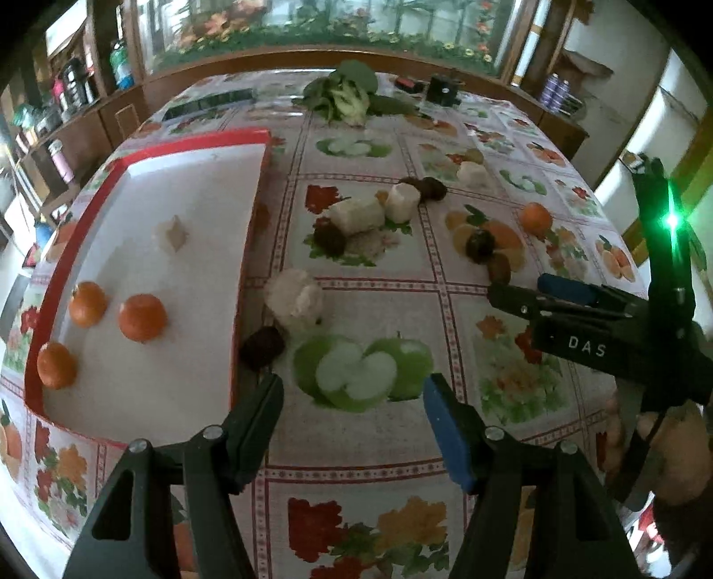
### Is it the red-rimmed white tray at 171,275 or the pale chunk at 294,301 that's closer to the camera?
pale chunk

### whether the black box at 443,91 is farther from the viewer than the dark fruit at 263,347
yes

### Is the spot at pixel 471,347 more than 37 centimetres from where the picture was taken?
no

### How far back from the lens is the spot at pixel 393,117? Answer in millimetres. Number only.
330

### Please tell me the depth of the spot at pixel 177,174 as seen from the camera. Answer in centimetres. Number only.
22.7

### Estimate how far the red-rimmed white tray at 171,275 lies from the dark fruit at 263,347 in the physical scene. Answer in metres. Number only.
0.100

